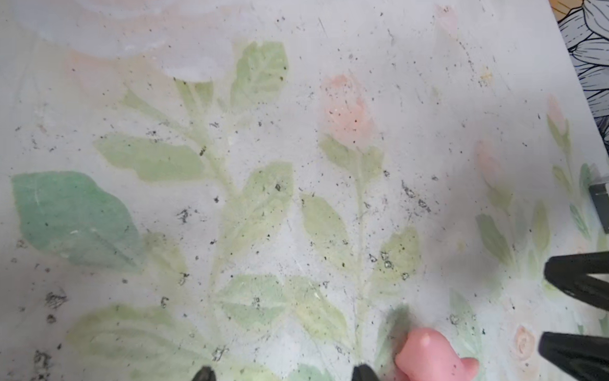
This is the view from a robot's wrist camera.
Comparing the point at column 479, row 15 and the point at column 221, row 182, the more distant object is the point at column 479, row 15.
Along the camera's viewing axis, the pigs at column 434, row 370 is 7 in out.
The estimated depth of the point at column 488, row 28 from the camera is 15 in.
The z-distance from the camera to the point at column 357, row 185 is 9 in.
